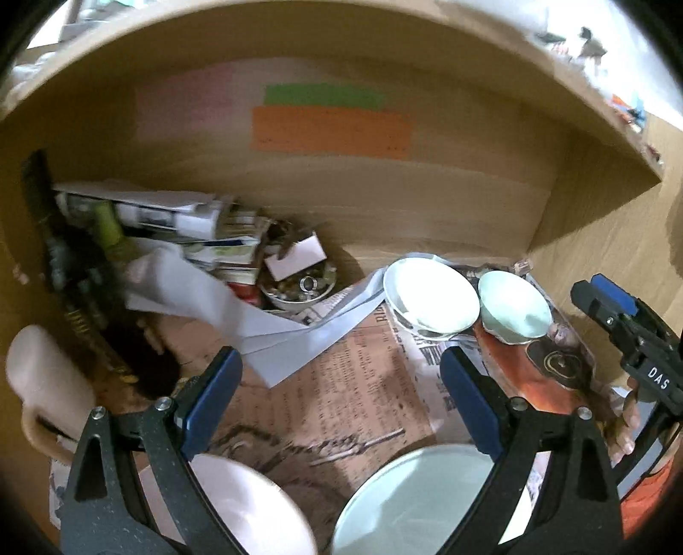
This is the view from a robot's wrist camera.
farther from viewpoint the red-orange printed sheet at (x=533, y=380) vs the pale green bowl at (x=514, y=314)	The pale green bowl.
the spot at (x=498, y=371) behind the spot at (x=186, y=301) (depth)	0.059 metres.
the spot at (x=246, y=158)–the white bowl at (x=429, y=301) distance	0.335 metres.
